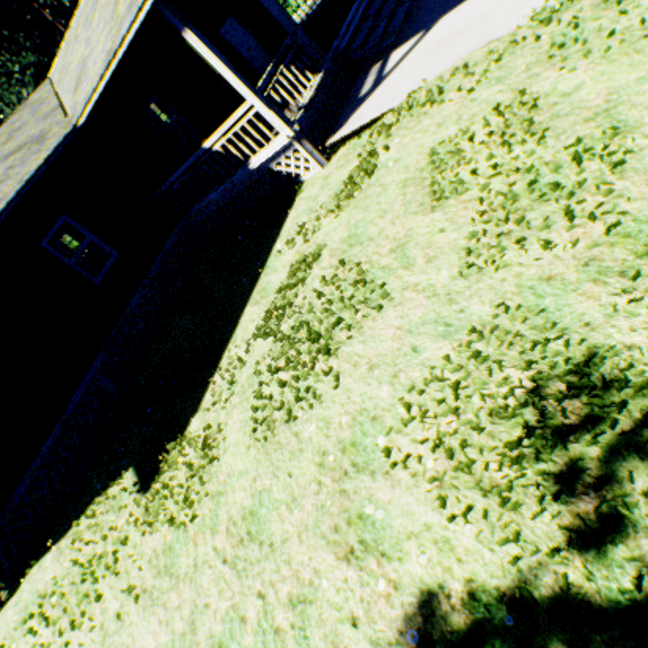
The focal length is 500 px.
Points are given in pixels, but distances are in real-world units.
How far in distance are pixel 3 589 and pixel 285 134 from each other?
10703 millimetres

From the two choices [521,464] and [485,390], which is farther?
[485,390]

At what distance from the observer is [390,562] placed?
392 centimetres

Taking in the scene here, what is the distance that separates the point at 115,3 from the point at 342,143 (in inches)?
217

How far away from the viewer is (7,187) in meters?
10.2

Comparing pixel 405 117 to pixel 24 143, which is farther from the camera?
pixel 24 143

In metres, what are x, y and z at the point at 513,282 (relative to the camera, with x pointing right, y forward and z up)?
(1.64, 4.69, 0.36)

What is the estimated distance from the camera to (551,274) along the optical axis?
446 cm

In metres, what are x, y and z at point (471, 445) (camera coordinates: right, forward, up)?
(1.10, 4.04, -0.94)

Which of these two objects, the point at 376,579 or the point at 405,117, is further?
the point at 405,117

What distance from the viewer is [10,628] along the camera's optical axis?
793 centimetres

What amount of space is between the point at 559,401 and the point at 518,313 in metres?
0.96

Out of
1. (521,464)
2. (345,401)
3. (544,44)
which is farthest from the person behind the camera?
(544,44)

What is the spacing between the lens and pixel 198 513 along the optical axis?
19.5 feet

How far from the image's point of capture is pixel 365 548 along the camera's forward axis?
413 cm

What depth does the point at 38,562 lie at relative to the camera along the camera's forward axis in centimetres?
881

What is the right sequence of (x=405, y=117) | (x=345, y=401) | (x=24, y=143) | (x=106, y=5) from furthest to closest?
(x=24, y=143), (x=106, y=5), (x=405, y=117), (x=345, y=401)

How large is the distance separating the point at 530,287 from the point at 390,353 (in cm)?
142

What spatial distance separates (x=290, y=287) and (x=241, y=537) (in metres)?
3.79

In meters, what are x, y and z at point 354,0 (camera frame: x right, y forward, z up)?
(0.75, 13.86, 8.73)

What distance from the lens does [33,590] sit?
26.6 feet

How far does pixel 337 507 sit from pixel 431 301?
2226mm

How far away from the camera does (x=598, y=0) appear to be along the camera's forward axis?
6.40m
